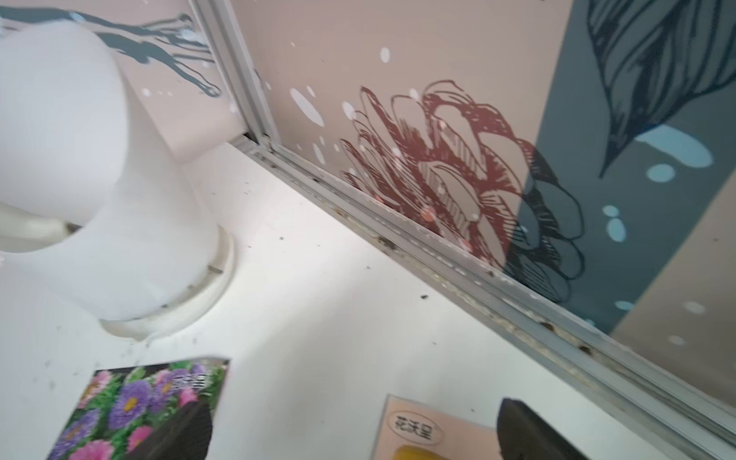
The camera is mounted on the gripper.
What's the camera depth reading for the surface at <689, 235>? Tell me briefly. About 19.0 cm from the camera.
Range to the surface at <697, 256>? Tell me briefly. 19.3 cm from the camera.
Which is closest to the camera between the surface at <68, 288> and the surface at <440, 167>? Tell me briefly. The surface at <68, 288> is nearer.
